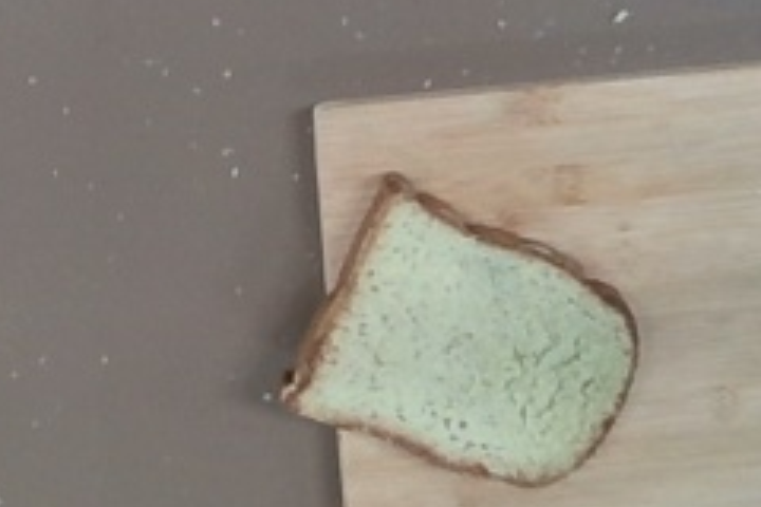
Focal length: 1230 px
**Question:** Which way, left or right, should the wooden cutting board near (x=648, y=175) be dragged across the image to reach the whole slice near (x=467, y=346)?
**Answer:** left

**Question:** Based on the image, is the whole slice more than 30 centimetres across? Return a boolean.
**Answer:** false

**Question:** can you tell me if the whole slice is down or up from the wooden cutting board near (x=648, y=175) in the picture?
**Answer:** down

